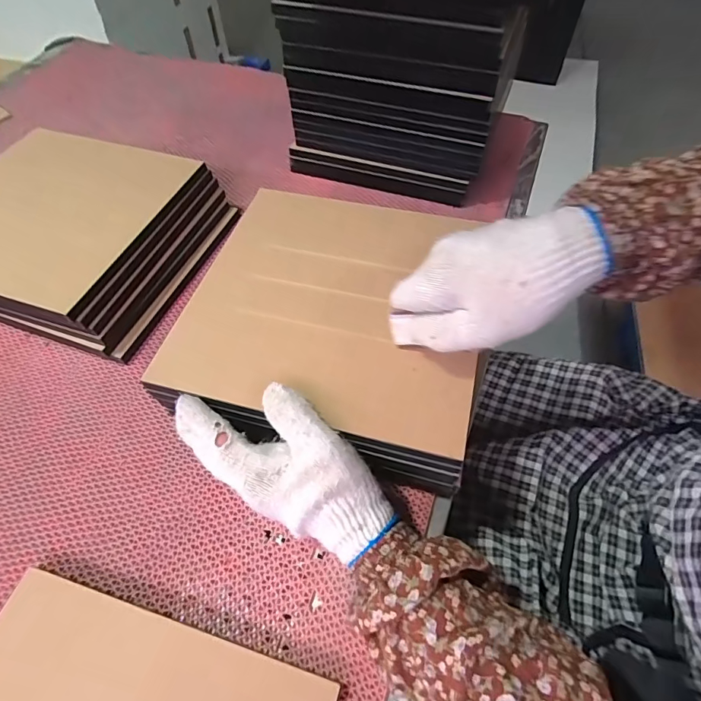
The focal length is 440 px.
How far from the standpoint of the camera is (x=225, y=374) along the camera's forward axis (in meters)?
0.336

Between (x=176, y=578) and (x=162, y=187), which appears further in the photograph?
(x=162, y=187)

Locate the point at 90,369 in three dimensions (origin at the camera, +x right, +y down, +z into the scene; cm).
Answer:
(-26.1, 1.9, 43.6)

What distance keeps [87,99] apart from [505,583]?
0.872 metres

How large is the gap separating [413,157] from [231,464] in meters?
0.418

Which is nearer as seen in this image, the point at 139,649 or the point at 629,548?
the point at 139,649

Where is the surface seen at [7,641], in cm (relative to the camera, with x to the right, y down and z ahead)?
(-23.2, 19.7, 29.5)

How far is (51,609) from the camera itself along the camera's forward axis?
308 millimetres

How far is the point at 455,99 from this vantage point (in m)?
0.462

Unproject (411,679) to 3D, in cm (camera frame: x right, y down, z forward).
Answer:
(3.8, 20.4, 27.0)

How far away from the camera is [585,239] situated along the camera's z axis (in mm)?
252

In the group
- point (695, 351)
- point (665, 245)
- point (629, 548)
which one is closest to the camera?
point (665, 245)

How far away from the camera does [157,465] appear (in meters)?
0.383

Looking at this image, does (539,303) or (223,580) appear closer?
(539,303)

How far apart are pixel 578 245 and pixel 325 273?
0.676ft

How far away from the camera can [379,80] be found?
47.4 centimetres

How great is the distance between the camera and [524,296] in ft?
0.861

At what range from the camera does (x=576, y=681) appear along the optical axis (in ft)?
0.755

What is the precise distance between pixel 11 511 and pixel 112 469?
3.18 inches

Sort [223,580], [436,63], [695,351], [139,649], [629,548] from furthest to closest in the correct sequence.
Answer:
[695,351] → [436,63] → [629,548] → [223,580] → [139,649]

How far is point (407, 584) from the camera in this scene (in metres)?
0.265

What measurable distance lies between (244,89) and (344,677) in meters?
0.788

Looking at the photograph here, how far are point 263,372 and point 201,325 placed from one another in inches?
2.82
